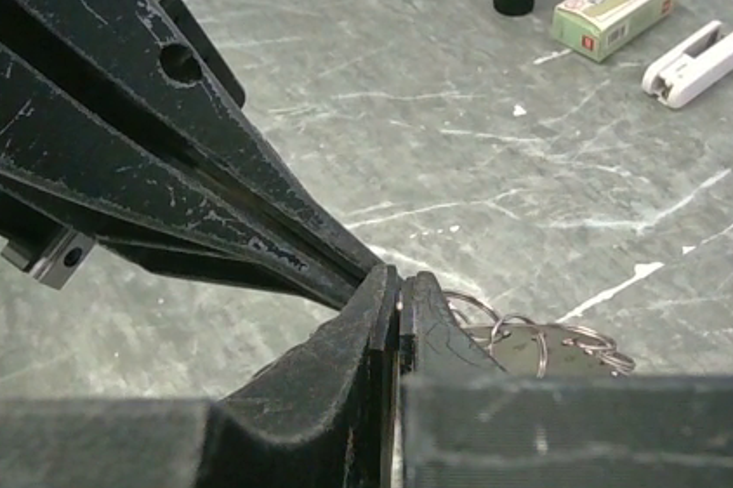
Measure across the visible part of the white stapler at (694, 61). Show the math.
Real span ≈ 4.3 cm
Endpoints: (681, 43), (711, 84)
Span in the image = √((711 − 681)² + (84 − 43)²) = 51 px
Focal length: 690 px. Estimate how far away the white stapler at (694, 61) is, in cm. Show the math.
Distance from the camera = focal length × real span ÷ span in the image = 690 × 4.3 ÷ 51 = 58.2 cm
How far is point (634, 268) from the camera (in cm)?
47.2
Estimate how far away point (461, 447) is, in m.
0.032
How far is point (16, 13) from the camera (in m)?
0.124
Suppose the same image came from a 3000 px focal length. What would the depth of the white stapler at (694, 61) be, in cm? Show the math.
Distance from the camera = focal length × real span ÷ span in the image = 3000 × 4.3 ÷ 51 = 252.9 cm
